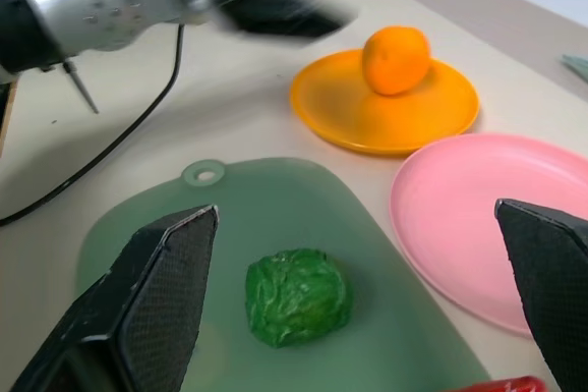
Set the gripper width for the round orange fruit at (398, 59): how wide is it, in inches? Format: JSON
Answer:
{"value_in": 2.8}
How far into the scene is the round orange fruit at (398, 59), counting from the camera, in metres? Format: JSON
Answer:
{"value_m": 0.407}
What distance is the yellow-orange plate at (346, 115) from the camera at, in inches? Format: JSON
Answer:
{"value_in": 16.4}
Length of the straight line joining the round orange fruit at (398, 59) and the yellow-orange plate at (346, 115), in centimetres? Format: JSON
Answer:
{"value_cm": 7.7}
